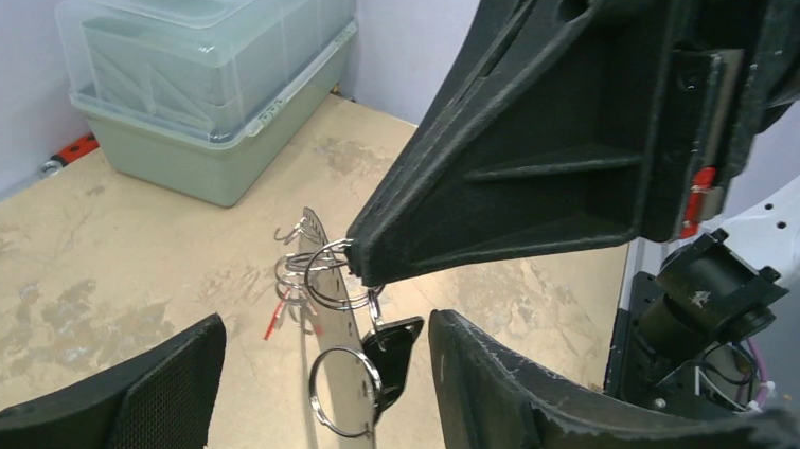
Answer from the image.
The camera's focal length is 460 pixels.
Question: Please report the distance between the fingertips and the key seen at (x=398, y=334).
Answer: 29 mm

